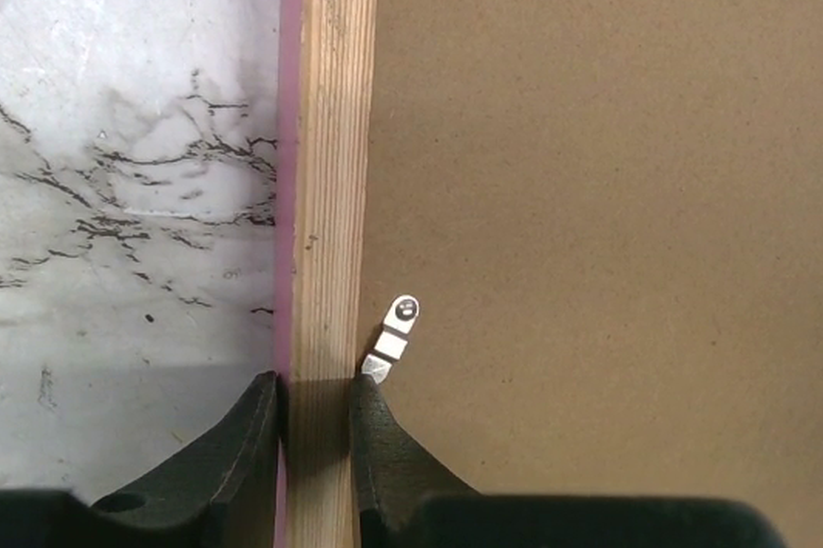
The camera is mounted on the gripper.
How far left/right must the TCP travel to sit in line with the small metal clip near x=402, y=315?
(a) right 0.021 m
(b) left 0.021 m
(a) right 0.021 m
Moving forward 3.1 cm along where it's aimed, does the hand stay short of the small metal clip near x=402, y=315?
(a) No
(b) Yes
(a) No
